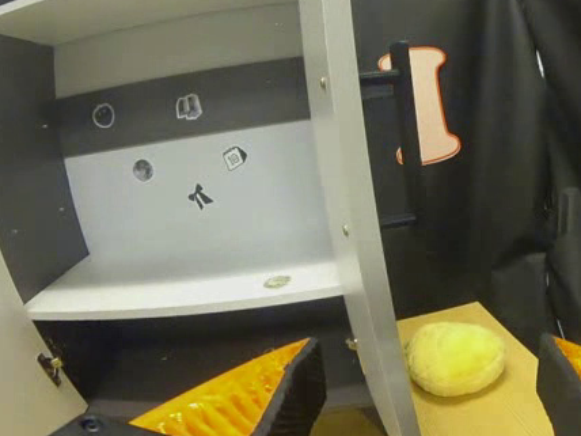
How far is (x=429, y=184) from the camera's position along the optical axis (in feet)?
3.242

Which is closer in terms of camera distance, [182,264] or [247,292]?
[247,292]

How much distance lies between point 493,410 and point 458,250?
0.520 m

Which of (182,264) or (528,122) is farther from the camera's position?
(528,122)

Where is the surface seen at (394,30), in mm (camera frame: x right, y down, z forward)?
(220, -491, 895)

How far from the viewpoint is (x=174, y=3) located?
1.736 ft

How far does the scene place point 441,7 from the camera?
2.915 feet

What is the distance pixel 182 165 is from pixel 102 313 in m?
0.329

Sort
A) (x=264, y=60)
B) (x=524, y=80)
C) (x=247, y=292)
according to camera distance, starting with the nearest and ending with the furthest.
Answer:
(x=247, y=292) → (x=264, y=60) → (x=524, y=80)

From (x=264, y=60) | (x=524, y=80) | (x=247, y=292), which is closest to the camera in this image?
(x=247, y=292)

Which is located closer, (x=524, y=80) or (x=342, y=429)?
(x=342, y=429)

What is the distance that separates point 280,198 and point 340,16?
1.958 ft

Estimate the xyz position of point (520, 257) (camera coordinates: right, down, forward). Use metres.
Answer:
(0.604, 0.135, 1.040)

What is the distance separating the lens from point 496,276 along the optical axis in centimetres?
106.5

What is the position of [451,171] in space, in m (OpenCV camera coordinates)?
(0.387, -0.124, 0.989)

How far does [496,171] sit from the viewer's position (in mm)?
995

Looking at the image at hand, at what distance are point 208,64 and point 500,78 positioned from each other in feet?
2.364

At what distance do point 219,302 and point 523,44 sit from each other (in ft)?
3.222

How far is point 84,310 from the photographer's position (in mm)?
537

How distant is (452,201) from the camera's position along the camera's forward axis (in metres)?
1.008

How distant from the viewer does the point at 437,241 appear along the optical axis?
102.8 cm

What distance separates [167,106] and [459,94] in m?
0.677

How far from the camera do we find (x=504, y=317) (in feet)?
3.531
